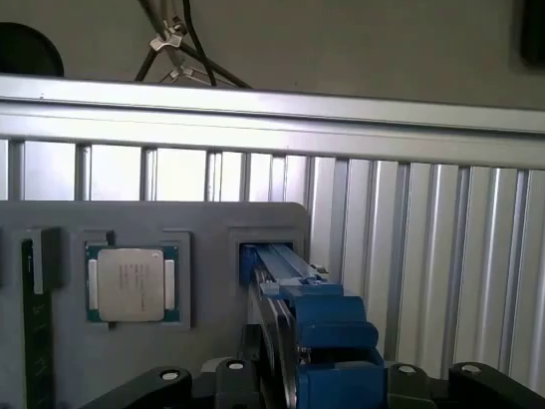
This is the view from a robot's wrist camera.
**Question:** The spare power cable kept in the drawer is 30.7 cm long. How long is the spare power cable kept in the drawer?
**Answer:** The spare power cable is 30.7 cm long.

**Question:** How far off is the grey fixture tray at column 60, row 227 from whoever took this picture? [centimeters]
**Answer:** roughly 22.5 cm

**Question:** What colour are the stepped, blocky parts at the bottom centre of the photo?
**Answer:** The stepped, blocky parts are blue.

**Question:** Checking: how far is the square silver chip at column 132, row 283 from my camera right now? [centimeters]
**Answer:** roughly 21.9 cm

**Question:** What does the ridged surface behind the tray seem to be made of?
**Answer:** The ridged surface seems to be made of metal.

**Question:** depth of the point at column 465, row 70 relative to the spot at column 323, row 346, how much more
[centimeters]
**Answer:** roughly 102.3 cm

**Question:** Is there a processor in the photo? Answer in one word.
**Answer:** Yes

